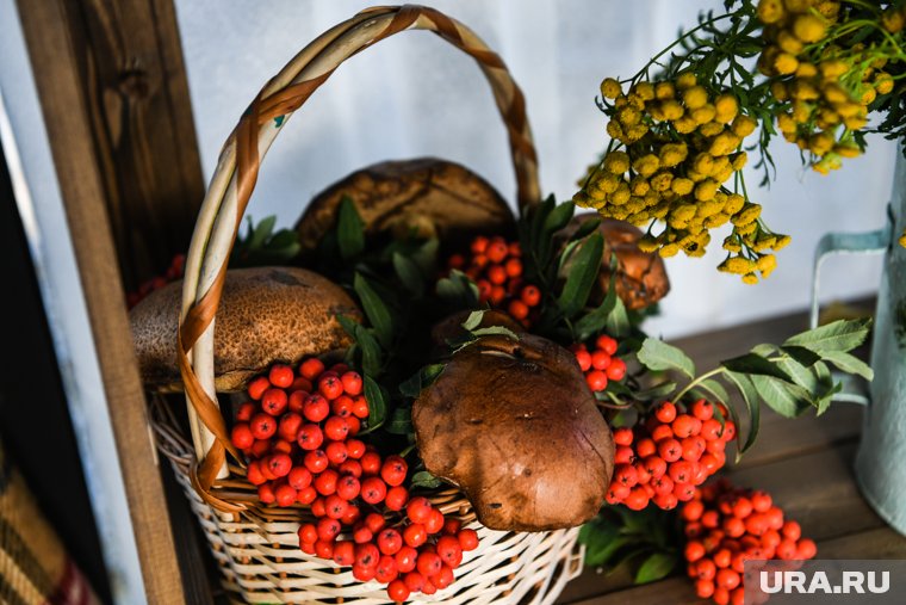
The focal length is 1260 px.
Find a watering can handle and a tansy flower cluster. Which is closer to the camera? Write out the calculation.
Watering can handle: pixel (846, 247), depth ≈ 77.8 cm
Tansy flower cluster: pixel (678, 172), depth ≈ 63.5 cm
Depths: 63.5 < 77.8
Closer to the camera: tansy flower cluster
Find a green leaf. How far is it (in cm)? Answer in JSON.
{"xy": [833, 337], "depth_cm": 71.0}
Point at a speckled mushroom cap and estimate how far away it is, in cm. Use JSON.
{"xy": [246, 325], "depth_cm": 70.0}
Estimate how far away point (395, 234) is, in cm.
83.4
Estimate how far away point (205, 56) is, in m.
0.882
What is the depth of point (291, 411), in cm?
68.0
